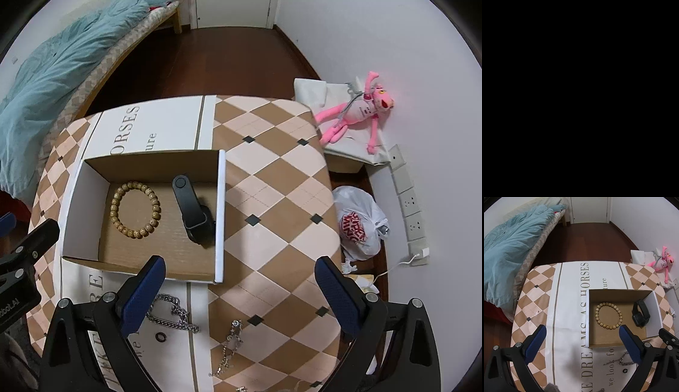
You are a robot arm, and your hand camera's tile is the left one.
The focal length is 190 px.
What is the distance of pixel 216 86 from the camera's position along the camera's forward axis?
3.156 ft

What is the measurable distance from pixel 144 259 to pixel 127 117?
25.5cm

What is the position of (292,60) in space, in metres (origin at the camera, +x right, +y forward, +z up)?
(0.413, 1.172, 1.096)

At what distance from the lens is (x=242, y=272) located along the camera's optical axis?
0.647ft

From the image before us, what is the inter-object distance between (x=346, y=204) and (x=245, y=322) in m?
0.580

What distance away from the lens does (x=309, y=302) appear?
185 mm

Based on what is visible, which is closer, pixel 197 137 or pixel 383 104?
pixel 197 137

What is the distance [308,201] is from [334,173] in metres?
0.603

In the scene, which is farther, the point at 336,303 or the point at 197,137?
the point at 197,137

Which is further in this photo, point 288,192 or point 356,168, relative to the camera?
point 356,168

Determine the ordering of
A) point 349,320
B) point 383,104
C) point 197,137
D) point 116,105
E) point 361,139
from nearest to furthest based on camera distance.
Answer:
point 349,320 < point 197,137 < point 383,104 < point 361,139 < point 116,105

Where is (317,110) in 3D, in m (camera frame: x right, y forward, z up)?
(0.312, 0.654, 0.352)

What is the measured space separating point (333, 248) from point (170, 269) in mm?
202

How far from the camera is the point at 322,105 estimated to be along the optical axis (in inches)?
26.57

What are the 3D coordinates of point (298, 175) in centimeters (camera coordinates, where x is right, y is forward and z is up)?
(7.9, 24.7, 2.8)

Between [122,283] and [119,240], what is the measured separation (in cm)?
5.6

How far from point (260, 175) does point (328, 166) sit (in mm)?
529

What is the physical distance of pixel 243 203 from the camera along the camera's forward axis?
0.228m

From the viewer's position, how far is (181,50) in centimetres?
116.9

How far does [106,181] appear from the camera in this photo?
213mm

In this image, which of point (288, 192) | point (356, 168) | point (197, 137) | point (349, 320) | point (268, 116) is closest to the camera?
point (349, 320)

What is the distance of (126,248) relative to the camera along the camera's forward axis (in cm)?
19.4

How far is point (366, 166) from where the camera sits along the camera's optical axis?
0.693m
